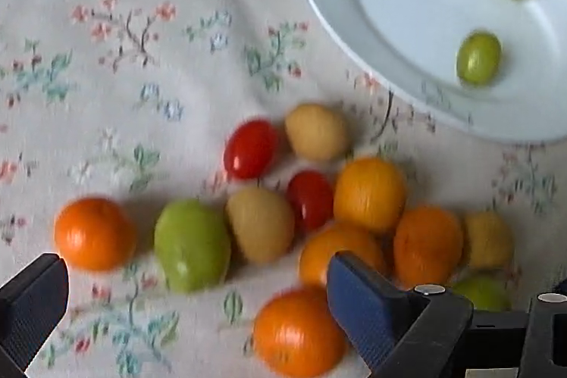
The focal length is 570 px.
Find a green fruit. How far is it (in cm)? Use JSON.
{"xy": [191, 231], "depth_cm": 19.9}
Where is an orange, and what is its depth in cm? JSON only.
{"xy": [296, 333], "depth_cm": 17.5}
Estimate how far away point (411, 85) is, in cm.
26.2
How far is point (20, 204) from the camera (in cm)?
22.3
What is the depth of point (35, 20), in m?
0.29
